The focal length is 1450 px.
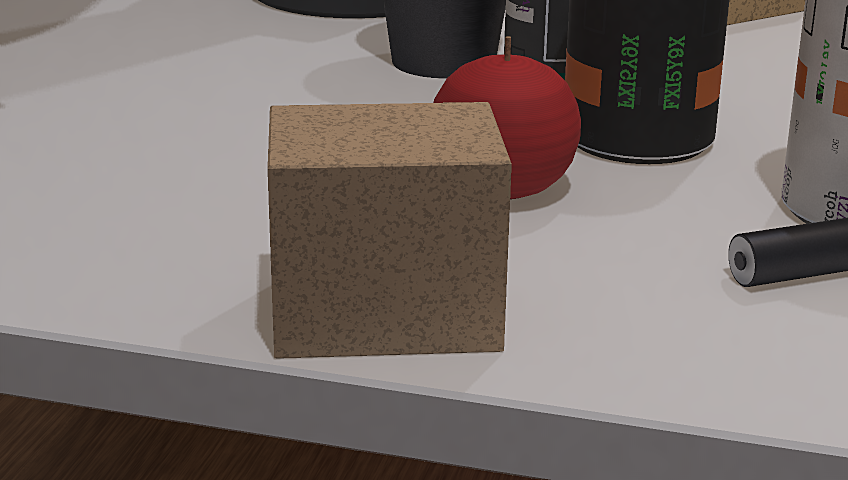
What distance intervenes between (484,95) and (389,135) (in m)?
0.111

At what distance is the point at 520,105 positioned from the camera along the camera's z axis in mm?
606

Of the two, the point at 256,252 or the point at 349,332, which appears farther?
the point at 256,252

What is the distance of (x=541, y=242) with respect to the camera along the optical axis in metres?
0.602

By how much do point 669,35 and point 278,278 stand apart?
24.6cm

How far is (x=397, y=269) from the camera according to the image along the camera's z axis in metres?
0.500

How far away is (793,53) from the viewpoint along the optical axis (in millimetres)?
842

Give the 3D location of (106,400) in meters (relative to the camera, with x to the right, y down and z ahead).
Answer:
(-0.116, 0.059, 0.530)

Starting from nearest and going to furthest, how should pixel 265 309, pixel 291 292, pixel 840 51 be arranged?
1. pixel 291 292
2. pixel 265 309
3. pixel 840 51

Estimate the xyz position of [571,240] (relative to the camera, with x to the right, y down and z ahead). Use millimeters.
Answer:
(61, 0, 604)

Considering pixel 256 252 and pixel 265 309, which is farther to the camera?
pixel 256 252

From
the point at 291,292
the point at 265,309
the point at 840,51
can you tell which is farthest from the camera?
the point at 840,51

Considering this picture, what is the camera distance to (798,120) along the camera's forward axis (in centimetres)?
61.1

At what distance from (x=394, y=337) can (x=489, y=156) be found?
0.240 ft

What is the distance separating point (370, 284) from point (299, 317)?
0.027 meters

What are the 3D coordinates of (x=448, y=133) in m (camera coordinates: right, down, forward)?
(0.009, -0.037, 0.510)

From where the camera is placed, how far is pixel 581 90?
68.1 cm

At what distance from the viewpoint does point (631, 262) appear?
1.921 ft

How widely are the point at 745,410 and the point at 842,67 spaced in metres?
0.170

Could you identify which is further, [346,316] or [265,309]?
[265,309]

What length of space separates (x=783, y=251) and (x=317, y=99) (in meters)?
0.290

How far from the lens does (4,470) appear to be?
186.1cm

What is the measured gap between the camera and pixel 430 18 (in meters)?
0.775
